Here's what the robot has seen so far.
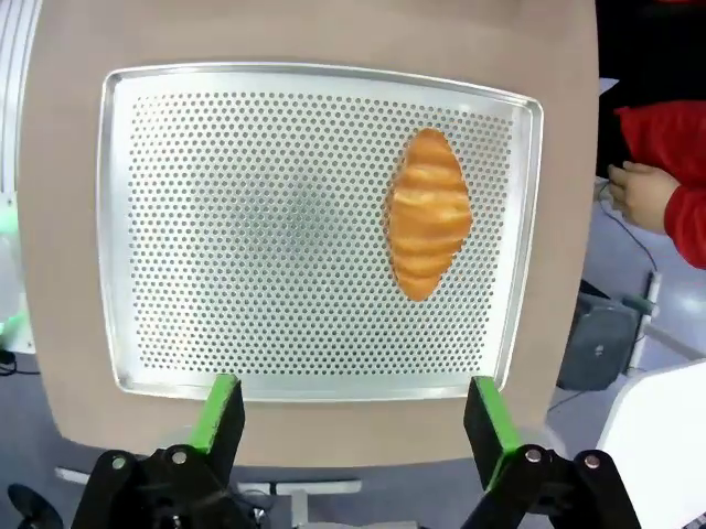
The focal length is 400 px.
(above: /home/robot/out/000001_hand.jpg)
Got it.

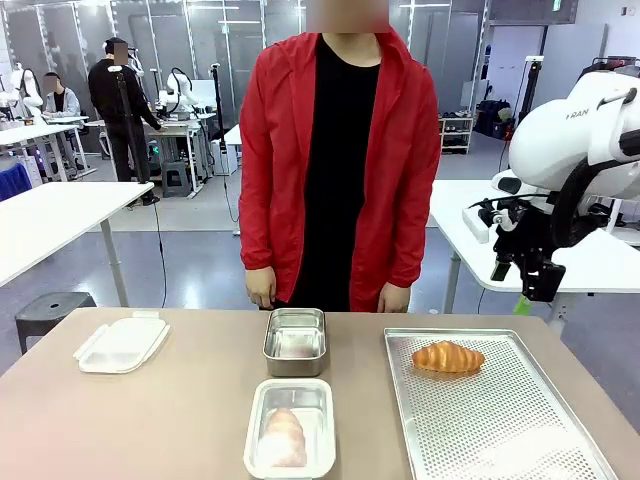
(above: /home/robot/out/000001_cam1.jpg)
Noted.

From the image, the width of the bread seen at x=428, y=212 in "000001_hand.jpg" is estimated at 0.071 metres.
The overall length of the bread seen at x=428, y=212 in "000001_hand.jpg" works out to 0.128 metres.
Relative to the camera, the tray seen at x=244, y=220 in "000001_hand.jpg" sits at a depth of 0.334 metres.
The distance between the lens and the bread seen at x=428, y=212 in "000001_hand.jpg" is 0.307 metres.
